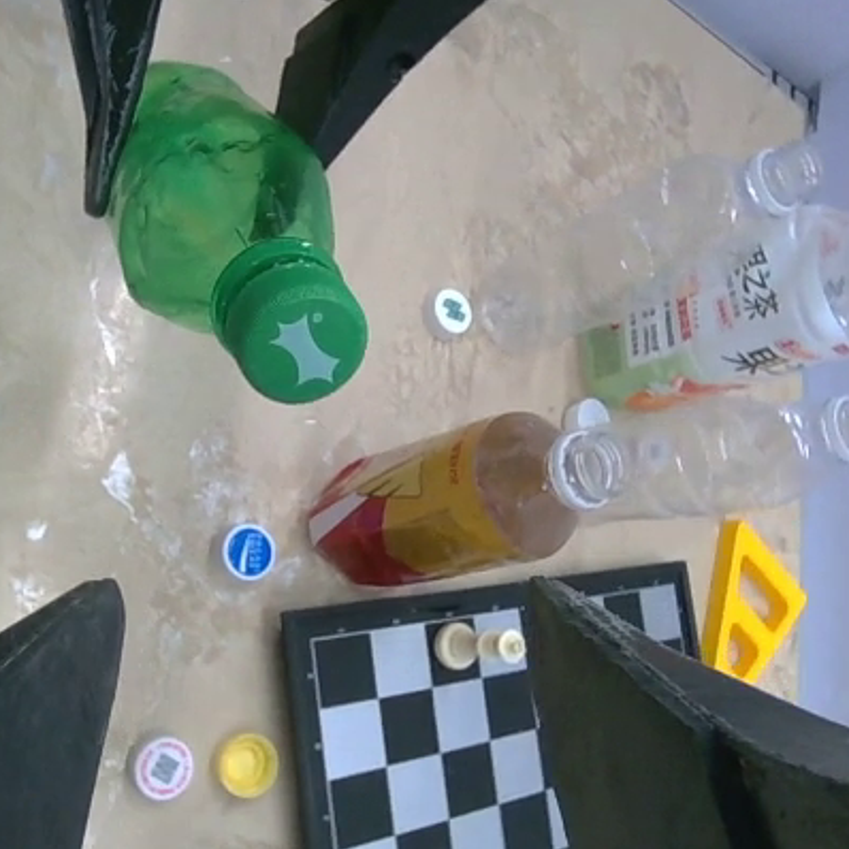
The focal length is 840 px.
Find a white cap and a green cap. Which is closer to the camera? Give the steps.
White cap: at (165, 764), depth: about 39.3 cm
Green cap: at (286, 316), depth: about 17.5 cm
Depths: 17.5 < 39.3
Closer to the camera: green cap
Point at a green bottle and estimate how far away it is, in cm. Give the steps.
Pixel: (220, 207)
Edge pixels: (123, 262), (328, 205)
Size in pixels = sqrt((328 - 123)^2 + (262 - 205)^2) = 213 px
True size: about 5.5 cm
Distance from the camera = focal length * true size / size in pixels = 840 * 5.5 / 213 = 21.7 cm
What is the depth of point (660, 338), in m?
0.530
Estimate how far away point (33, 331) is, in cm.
40.4
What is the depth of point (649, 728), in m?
0.092
